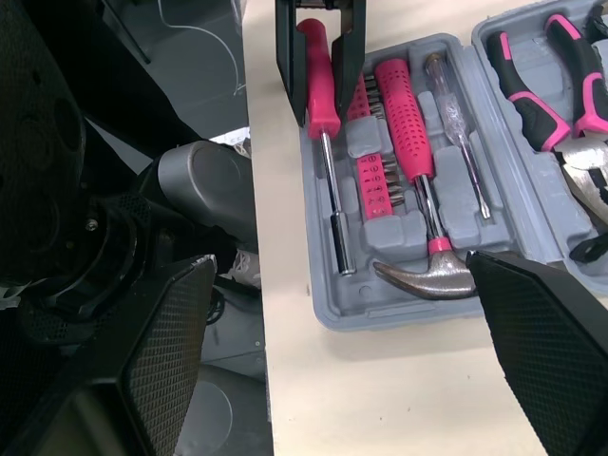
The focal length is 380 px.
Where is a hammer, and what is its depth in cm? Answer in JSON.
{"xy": [446, 279], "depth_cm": 19.7}
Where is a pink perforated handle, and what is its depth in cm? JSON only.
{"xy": [324, 119], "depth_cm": 21.7}
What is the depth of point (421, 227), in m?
0.21
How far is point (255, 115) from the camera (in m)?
0.30
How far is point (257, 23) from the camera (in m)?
0.36
